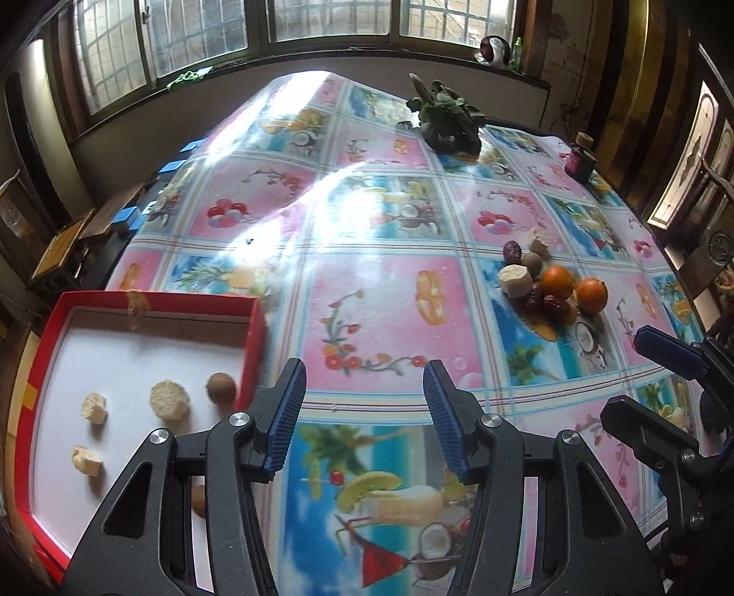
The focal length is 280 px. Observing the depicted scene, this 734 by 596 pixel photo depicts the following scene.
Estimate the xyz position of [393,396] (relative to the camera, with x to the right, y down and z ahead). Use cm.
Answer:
(1.9, 6.3, 17.5)

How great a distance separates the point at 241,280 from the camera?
233mm

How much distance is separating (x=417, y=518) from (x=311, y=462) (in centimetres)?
7.3

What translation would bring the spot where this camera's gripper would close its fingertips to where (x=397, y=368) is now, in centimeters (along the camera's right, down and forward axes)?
(2.3, 1.2, 5.6)

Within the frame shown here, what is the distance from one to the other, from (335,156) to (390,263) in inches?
8.25

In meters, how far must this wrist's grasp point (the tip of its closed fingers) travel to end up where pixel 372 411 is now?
0.053

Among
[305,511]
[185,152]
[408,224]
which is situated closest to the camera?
[305,511]

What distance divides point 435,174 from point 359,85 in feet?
1.014

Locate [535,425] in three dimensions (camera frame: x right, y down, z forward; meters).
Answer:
(0.121, 0.088, 0.158)

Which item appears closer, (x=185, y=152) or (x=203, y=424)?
(x=203, y=424)

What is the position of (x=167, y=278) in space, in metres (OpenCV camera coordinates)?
(-0.194, -0.020, 0.231)

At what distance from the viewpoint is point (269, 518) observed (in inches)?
4.89

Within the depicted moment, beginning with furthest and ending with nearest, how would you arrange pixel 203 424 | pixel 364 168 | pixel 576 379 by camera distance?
pixel 364 168
pixel 576 379
pixel 203 424

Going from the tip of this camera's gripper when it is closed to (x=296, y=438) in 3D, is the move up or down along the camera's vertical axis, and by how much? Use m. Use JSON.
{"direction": "down", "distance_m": 0.052}

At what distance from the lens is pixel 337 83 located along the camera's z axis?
0.426m

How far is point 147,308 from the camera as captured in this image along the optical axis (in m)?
0.187

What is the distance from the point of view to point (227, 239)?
264 mm

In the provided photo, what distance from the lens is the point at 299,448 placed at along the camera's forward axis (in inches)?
6.06

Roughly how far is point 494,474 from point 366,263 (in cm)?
20.6

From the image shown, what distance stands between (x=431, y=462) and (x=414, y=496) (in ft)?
0.081

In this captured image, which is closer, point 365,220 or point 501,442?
point 501,442

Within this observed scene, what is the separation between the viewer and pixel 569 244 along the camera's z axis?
270mm

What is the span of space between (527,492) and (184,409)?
22.9cm

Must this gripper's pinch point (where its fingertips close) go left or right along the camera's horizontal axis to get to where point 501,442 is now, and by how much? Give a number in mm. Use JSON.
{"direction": "right", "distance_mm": 39}

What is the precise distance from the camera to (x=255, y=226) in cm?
27.8

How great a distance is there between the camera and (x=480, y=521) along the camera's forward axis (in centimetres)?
4.3

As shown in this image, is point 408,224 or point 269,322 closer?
point 269,322
